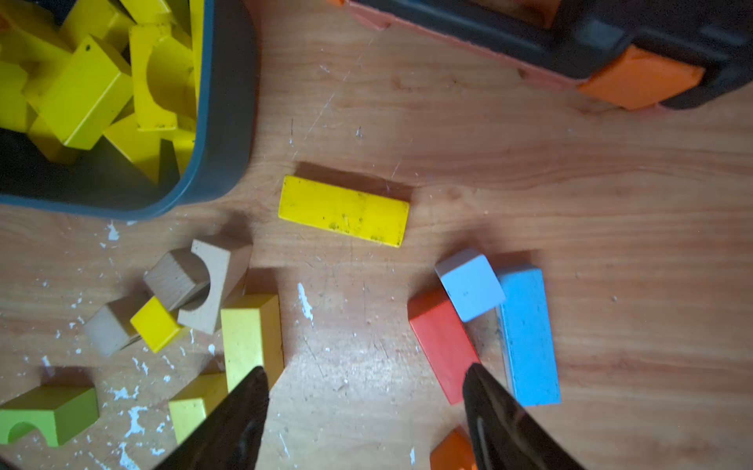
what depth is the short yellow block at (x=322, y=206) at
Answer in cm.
Roughly 18.4 cm
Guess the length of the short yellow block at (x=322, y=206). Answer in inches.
Roughly 3.5 in
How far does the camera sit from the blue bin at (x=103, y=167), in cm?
Roughly 21.8 cm
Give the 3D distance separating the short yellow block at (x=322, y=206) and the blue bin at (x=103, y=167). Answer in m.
Roughly 0.193 m
